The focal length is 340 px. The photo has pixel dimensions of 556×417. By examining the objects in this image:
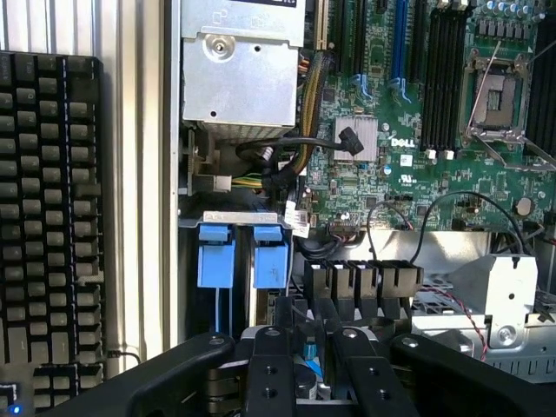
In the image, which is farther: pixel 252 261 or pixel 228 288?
pixel 228 288

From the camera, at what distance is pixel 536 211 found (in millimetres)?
394

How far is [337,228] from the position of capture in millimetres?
359

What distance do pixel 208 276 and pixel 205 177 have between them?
0.206 feet

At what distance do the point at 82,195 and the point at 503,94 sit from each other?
0.444m

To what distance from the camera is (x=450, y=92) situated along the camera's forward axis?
357 millimetres

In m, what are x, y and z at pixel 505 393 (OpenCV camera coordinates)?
(0.053, 0.042, 0.078)

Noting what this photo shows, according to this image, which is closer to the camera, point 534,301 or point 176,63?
point 176,63

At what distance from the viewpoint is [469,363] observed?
9.1 cm

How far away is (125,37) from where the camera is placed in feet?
1.077

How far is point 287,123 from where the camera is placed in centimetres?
19.4

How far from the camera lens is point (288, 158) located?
34.0 centimetres

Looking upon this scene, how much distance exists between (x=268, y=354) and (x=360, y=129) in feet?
0.946

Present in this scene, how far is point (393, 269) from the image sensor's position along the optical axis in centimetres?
29.4

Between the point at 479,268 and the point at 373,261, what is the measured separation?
97 millimetres

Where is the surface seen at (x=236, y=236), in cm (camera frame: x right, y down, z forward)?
(-2.7, 1.6, 22.3)

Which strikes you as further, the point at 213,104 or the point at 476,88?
the point at 476,88
